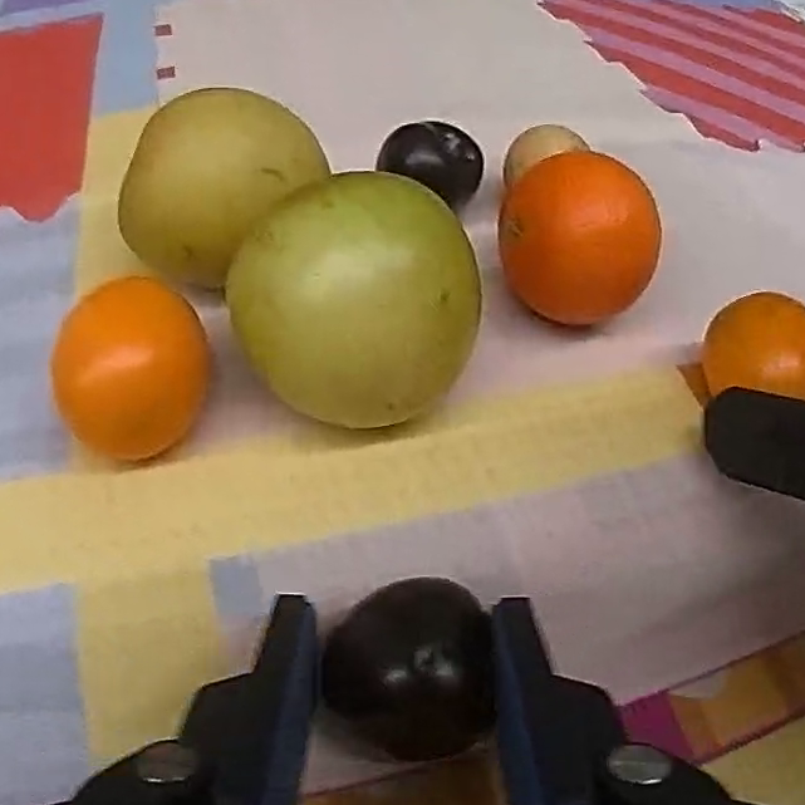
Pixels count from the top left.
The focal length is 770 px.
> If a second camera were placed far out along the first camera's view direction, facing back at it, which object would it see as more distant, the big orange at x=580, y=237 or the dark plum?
The dark plum
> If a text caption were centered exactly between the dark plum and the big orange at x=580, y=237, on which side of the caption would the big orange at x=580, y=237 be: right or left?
Right
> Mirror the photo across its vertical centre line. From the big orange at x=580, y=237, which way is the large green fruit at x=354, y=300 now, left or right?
Right
